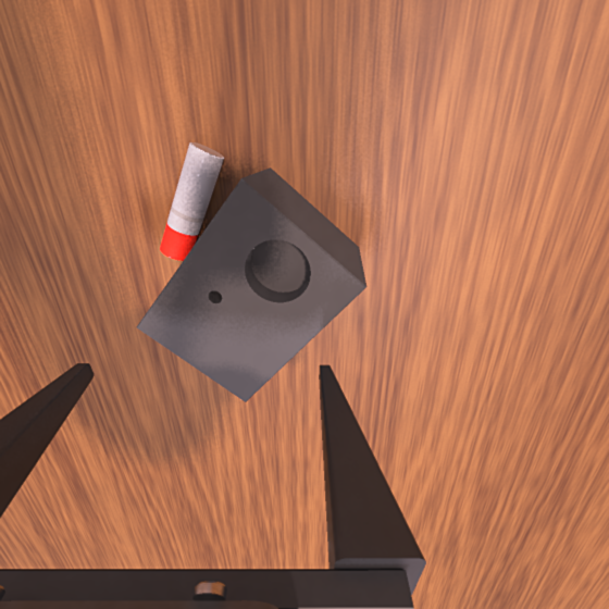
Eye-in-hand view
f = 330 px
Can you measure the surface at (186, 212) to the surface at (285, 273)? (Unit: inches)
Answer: ~2.2 inches
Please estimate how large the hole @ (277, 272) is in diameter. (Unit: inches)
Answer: ~0.9 inches
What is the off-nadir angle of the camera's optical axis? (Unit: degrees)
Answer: ~26 deg
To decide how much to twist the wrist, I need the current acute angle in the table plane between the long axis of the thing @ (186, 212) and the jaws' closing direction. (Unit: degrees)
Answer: ~65 deg
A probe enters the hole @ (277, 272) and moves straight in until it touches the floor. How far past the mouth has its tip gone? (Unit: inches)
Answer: ~0.4 inches
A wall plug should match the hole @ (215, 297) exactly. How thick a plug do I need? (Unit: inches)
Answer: ~0.2 inches
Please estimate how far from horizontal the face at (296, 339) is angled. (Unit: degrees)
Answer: ~0 deg
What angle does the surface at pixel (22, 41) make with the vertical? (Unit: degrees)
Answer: ~90 deg
